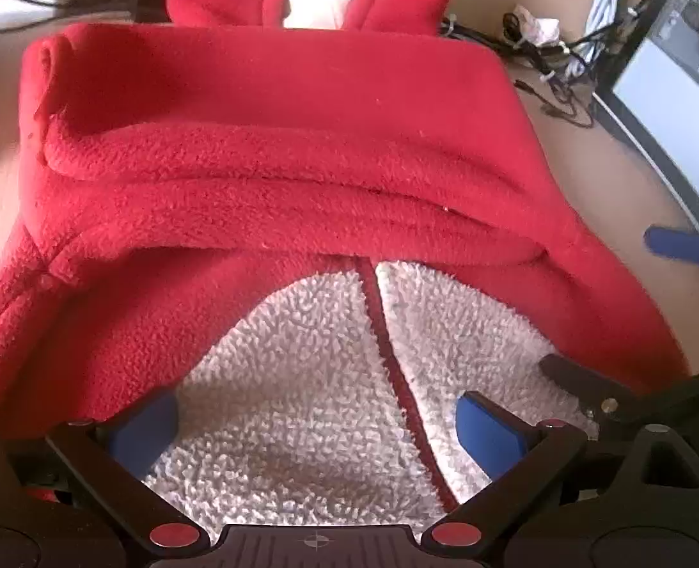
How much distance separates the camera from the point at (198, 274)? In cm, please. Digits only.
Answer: 16.5
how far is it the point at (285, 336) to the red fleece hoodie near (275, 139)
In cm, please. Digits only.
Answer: 6.9
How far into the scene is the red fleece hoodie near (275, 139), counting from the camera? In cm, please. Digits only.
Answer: 15.9
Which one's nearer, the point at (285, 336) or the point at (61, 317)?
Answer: point at (61, 317)
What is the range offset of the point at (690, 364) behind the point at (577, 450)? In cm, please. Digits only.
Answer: 20.6
